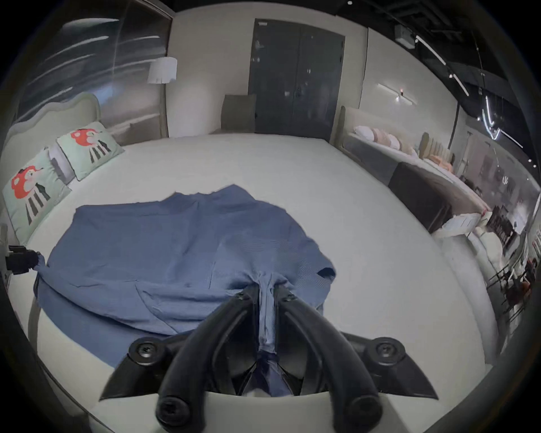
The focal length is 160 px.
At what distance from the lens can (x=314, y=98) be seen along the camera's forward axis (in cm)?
205.3

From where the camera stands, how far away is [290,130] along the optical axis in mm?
2392

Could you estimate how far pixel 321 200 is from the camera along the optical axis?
1.212ft

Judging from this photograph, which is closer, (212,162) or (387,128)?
(212,162)

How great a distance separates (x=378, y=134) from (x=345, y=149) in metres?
0.620

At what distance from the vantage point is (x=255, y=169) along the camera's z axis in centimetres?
48.4

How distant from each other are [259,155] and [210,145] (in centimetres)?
29.5

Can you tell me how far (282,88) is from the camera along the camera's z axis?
1939mm

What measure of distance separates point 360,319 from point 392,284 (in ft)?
0.303

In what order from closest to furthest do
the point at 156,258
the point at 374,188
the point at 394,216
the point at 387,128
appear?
the point at 156,258 < the point at 394,216 < the point at 374,188 < the point at 387,128

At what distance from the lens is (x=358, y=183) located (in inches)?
19.10

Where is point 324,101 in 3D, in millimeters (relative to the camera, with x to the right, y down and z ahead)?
(886, -1901, 2080)

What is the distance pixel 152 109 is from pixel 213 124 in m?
1.008

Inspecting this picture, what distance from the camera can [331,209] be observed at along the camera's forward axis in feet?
1.124

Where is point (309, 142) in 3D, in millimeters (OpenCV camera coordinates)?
(251, -482, 936)

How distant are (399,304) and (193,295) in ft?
0.919

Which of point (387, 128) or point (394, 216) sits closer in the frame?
point (394, 216)

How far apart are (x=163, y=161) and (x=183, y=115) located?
7.118 ft

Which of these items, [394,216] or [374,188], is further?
[374,188]

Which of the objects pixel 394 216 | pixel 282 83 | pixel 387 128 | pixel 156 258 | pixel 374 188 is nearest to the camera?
pixel 156 258

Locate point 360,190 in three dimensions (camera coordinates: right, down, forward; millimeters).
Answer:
(282, -86, 448)

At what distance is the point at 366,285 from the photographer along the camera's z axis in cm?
19.6

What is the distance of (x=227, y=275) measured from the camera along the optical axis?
165 mm
